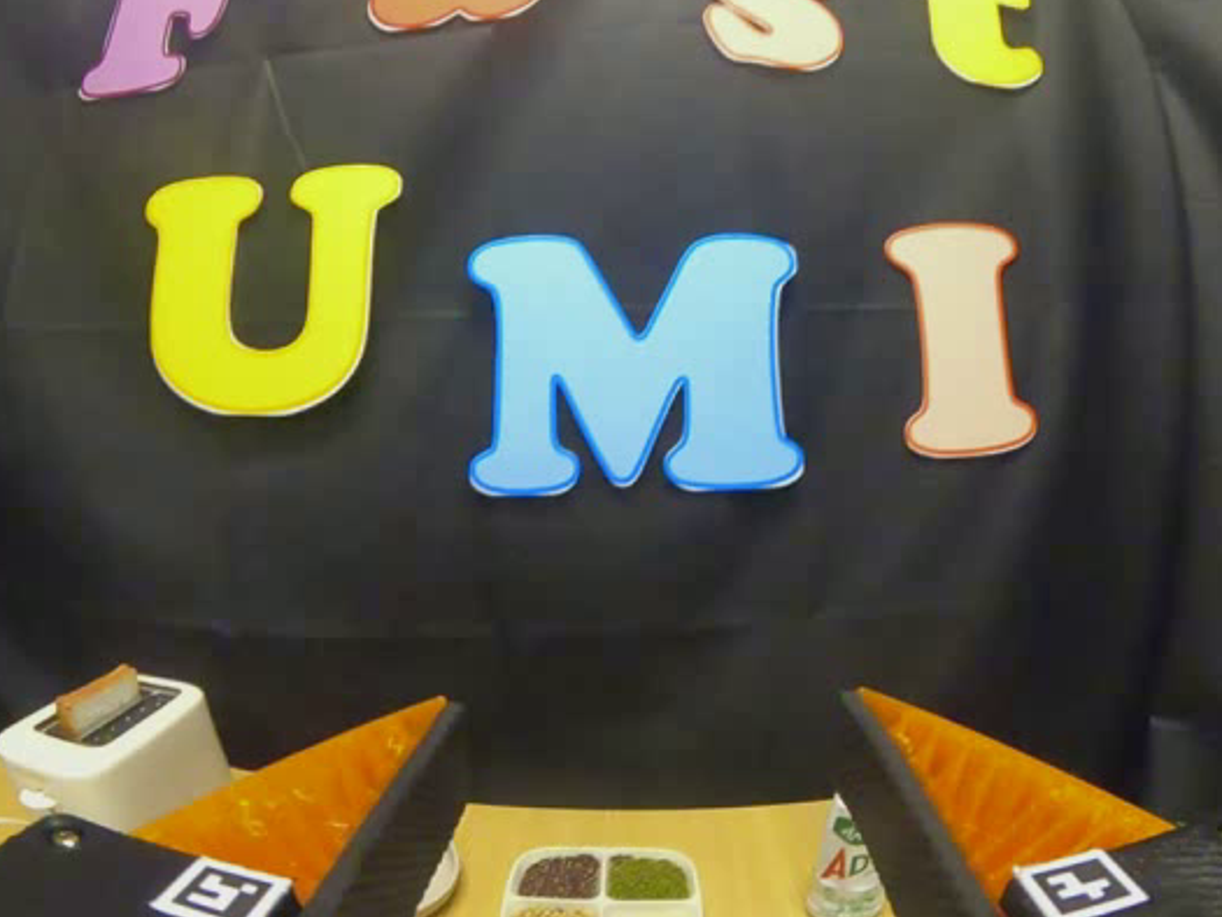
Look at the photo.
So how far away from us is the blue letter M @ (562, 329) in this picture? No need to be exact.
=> It's about 75 cm away.
